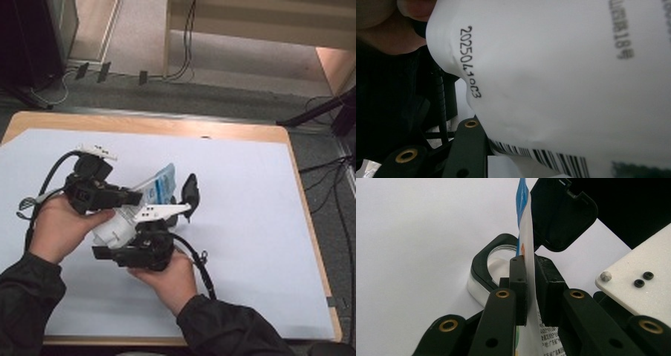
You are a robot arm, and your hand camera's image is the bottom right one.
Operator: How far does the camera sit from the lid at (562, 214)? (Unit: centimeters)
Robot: approx. 17.4 centimeters
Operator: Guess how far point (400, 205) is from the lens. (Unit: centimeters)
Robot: approx. 26.2 centimeters
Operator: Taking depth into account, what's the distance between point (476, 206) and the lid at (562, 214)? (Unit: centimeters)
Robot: approx. 19.7 centimeters
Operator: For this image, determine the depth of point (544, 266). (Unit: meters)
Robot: approx. 0.095 meters
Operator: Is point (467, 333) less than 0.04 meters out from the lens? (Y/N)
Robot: N
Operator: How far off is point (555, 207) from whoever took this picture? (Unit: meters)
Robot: approx. 0.174 meters
